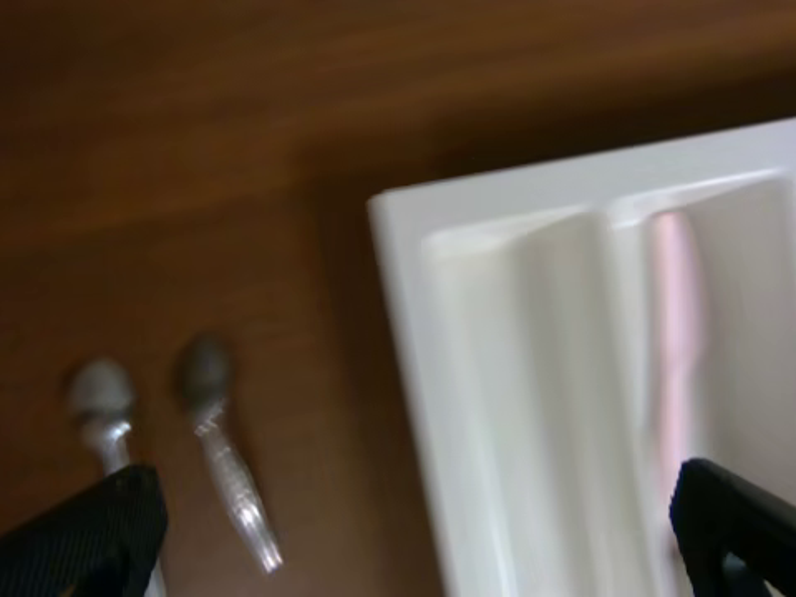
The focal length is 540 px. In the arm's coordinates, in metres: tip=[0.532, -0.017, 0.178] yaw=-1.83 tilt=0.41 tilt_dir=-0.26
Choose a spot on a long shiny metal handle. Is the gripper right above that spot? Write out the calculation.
Long shiny metal handle: pixel (231, 475)
Where the gripper would land: (420, 363)
Gap right in the picture ~ -0.099 m
Gap up in the picture ~ -0.069 m
Picture right, in the arm's axes = (cos(yaw), sin(yaw)) = (cos(-1.83), sin(-1.83)) = (-0.256, -0.967)
Picture up, in the arm's axes = (-sin(yaw), cos(yaw)) = (0.967, -0.256)
Move = gap right * picture right + gap up * picture up = -0.099 * (-0.256, -0.967) + (-0.069) * (0.967, -0.256) = (-0.041, 0.113) m
Target = tip + move = (0.532, -0.017) + (-0.041, 0.113) = (0.491, 0.096) m
Distance to move = sqrt((-0.041)**2 + 0.113**2) = 0.120 m
Lined up (within 0.02 m)? 0.120 >= 0.02, so no
